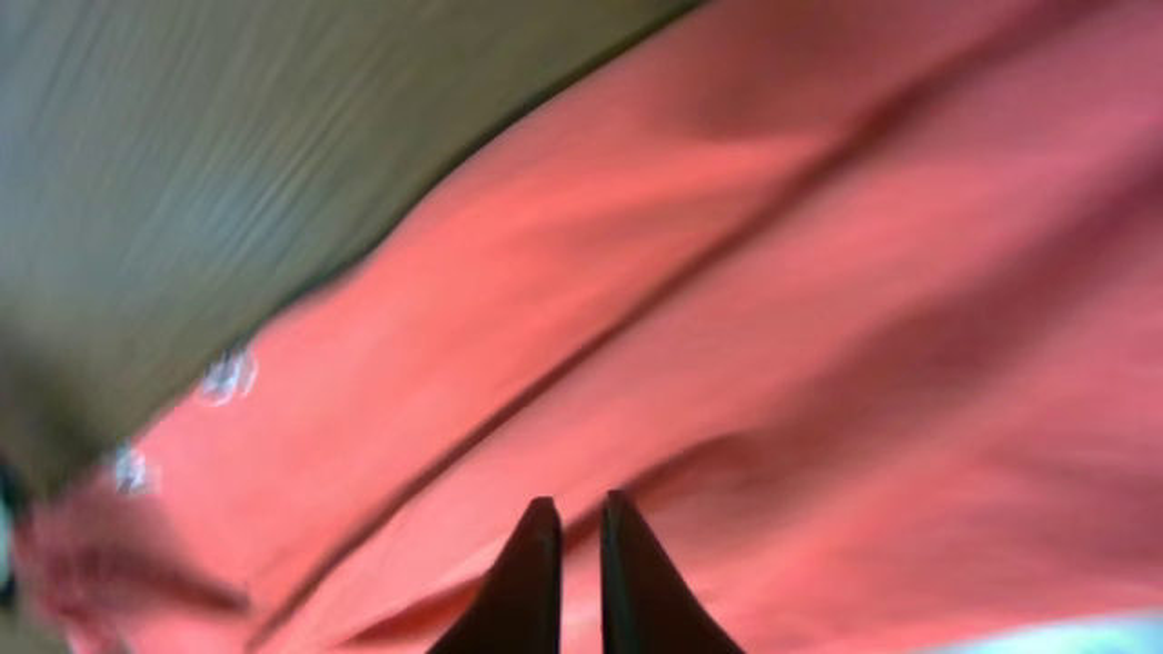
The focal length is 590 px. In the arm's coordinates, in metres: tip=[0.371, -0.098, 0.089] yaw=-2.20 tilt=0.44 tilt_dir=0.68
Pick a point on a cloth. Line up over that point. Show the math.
Cloth: pixel (765, 298)
Going straight down, the gripper lands at: (713, 346)
Offset right in the picture ≈ 0.014 m
Offset up in the picture ≈ 0.016 m
Picture right, in the arm's axes = (cos(yaw), sin(yaw)) = (cos(-2.20), sin(-2.20)) = (-0.589, -0.808)
Picture up, in the arm's axes = (-sin(yaw), cos(yaw)) = (0.808, -0.589)
Move = offset right * picture right + offset up * picture up = 0.014 * (-0.589, -0.808) + 0.016 * (0.808, -0.589) = (0.005, -0.021) m
New position = tip + move = (0.371, -0.098) + (0.005, -0.021) = (0.376, -0.119) m
Distance to move = sqrt(0.005^2 + (-0.021)^2) = 0.022 m
Lined up to begin with (within 0.02 m)? 0.022 >= 0.02, so no
